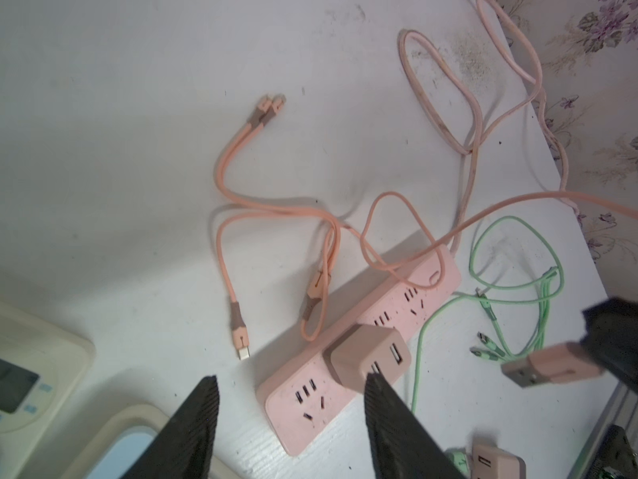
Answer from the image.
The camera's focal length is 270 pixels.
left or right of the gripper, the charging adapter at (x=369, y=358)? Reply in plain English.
The charging adapter at (x=369, y=358)? right.

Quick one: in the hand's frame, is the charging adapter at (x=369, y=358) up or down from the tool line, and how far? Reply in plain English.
It's 5.3 cm down.

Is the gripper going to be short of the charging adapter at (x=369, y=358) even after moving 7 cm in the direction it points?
no

